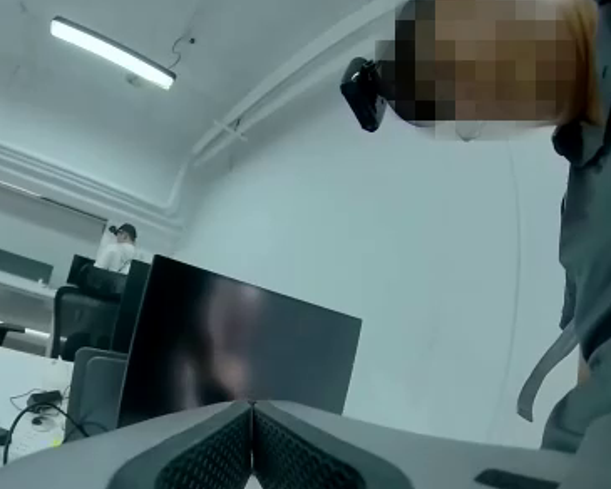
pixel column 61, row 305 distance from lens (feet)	2.9
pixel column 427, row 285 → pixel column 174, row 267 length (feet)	3.2
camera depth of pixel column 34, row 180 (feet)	5.3
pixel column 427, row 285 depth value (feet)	3.4
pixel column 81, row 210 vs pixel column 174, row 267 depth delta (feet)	5.8
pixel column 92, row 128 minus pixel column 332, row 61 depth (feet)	1.3
